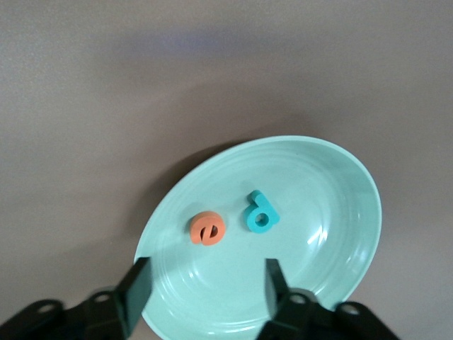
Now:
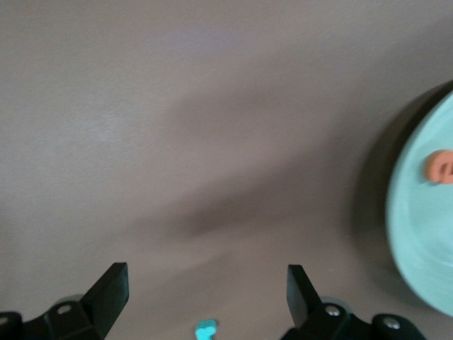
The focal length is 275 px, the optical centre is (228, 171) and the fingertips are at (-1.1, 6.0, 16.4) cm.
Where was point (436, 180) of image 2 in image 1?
[195, 240]
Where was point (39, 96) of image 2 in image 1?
out of view
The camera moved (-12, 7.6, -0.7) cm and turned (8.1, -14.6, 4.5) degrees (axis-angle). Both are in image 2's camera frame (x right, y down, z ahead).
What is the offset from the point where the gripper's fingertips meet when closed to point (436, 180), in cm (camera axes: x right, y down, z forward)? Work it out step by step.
Match in image 1: (195, 240)
Lens distortion: small
Corrected for the turn = (195, 240) rotated by (-8.1, 14.6, -4.5) degrees = (273, 283)
Disparity in x = 273 - 436 = -163 px
Pixels from centre = 273 - 228 = 45 px
Depth = (focal length · move right - pixels from centre · move ahead) / disparity = (275 · (-12) - 45 · (-0.7)) / (-163) = (-3300 - (-31.5)) / (-163) = -3268.5 / (-163) = 20.1 cm
Right of the camera ≈ 15.4 cm
Down from the camera ≈ 0.7 cm
Offset = (right, down, depth) - fingertips = (15.4, 0.7, 20.1) - (-1.1, 6.0, 16.4) = (16.5, -5.3, 3.7) cm
Between the fingers? no
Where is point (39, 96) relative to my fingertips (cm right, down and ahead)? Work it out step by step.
Match in image 1: out of view, so can't triangulate
Depth ≈ 18.3 cm
Right of the camera = (x - centre x) · depth / focal length = (39 - 228) · 18.3 / 275 = -12.6 cm
Down from the camera = (y - centre y) · depth / focal length = (96 - 171) · 18.3 / 275 = -5.0 cm
Offset = (right, down, depth) - fingertips = (-12.6, -5.0, 18.3) - (-1.1, 6.0, 16.4) = (-11.5, -11.0, 1.9) cm
Between the fingers? no
